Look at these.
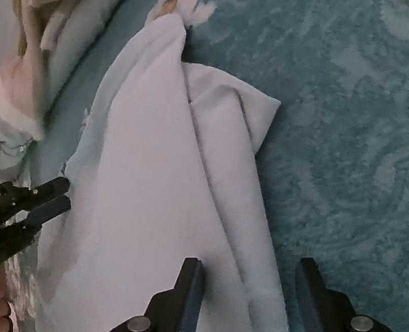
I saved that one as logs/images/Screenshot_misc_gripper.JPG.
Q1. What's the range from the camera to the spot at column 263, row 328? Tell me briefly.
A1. Roughly 113 millimetres.

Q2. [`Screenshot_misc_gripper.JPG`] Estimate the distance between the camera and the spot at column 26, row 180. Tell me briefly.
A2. Estimated at 523 millimetres.

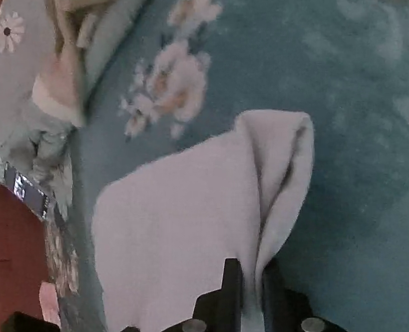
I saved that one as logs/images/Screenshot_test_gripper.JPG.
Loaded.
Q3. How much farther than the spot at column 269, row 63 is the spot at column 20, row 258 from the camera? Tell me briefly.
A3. My estimate is 608 millimetres.

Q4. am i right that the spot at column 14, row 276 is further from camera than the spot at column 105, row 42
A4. yep

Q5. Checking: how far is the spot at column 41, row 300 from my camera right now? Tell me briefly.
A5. About 747 millimetres.

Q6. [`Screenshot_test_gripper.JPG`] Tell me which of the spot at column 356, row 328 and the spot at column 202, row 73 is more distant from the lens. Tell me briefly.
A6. I'd go with the spot at column 202, row 73.

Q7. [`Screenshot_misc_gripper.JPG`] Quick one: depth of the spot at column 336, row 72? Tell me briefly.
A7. Looks like 111 millimetres.

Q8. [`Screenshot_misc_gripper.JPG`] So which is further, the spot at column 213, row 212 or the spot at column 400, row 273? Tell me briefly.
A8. The spot at column 213, row 212 is farther.

